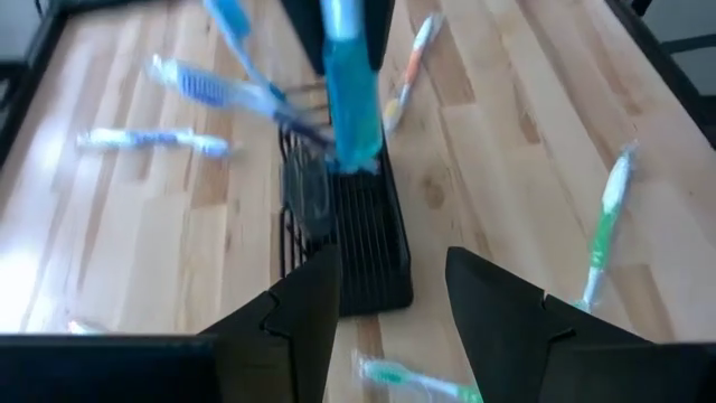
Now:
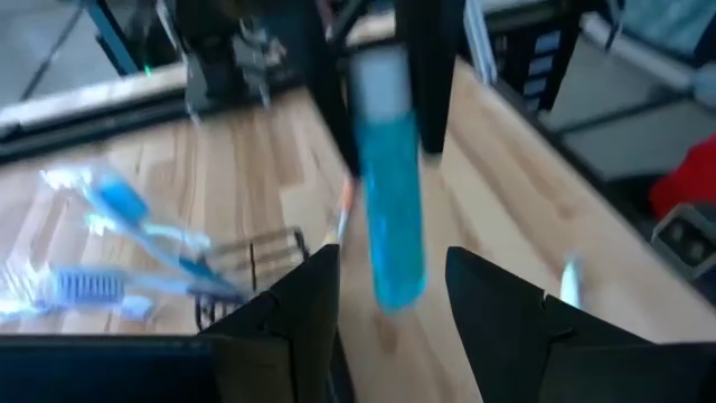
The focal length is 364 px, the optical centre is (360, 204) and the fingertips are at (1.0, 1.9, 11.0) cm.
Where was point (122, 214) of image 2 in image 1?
[231, 26]
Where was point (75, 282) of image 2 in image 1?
[193, 83]
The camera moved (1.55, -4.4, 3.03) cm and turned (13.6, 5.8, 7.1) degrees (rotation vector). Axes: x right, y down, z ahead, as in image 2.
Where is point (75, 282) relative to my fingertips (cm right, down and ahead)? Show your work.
Match in image 1: (193, 83)
Lens distortion: small
Without the rotation = (193, 83) rotated by (-13.6, -5.8, -7.1) degrees = (146, 193)
Disparity in y = 193 − 282 = -89 px
Pixels from centre = 193 − 204 = -11 px
Depth = (focal length × move down − pixels from centre × move ahead) ÷ disparity = (364 × (-4.4) − (-11) × 3.03) ÷ (-89) = (-1601.6 − (-33.33)) ÷ (-89) = -1568.27 ÷ (-89) = 17.6 cm
Right of the camera ≈ -14.0 cm
Down from the camera ≈ 3.8 cm
Offset = (right, down, depth) − fingertips = (-14.0, 3.8, 17.6) − (1.0, 1.9, 11.0) = (-15.0, 1.9, 6.6) cm
Between the fingers? no
